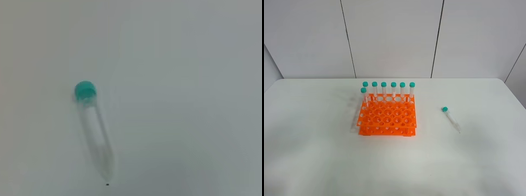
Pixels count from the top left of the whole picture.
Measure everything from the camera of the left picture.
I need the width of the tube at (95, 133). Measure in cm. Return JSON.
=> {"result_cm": 2.2}
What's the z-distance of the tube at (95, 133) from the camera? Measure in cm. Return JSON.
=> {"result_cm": 50.9}
